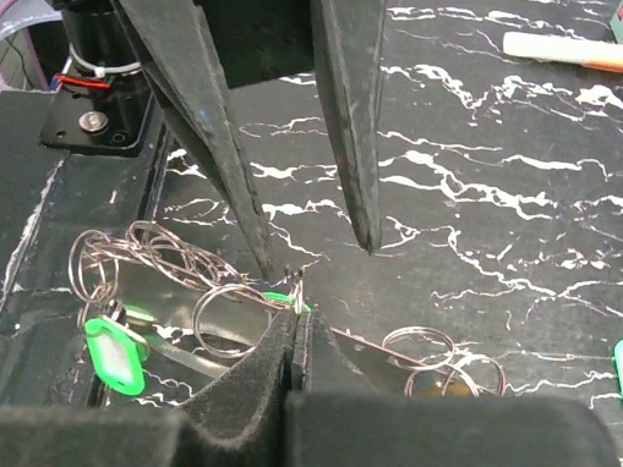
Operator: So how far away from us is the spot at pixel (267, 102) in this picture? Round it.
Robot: Approximately 43 centimeters.
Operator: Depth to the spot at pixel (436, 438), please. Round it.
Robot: I'd estimate 3 centimeters.
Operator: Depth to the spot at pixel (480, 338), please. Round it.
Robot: It's 32 centimeters away.
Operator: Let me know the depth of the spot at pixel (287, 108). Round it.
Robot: Maybe 43 centimeters.
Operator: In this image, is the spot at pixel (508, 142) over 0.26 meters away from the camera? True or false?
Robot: True
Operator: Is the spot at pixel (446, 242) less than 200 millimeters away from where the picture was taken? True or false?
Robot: False
